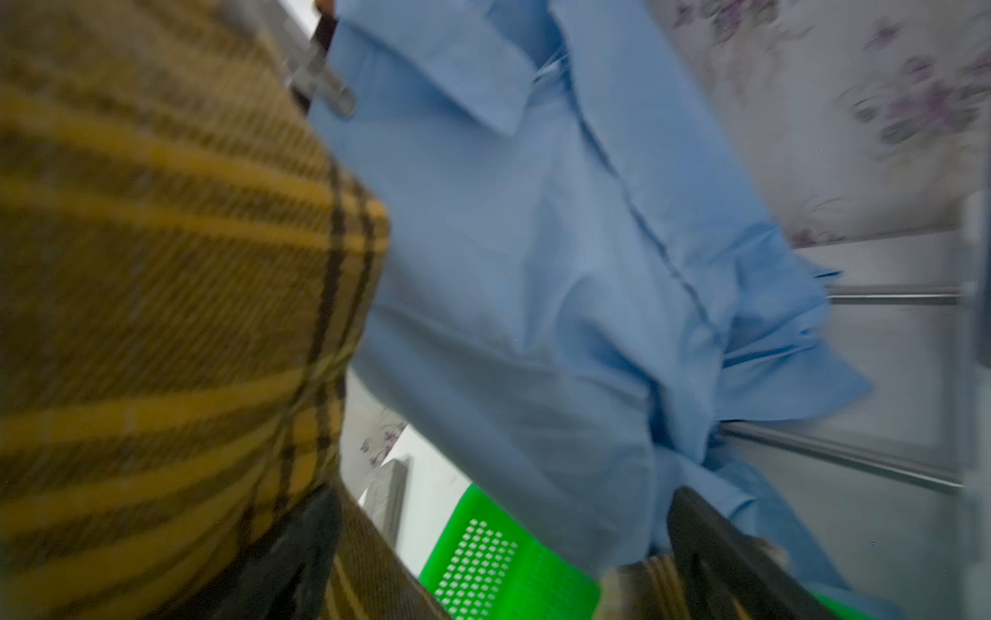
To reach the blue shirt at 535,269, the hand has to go right.
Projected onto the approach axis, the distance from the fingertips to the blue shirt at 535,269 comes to 13 centimeters.
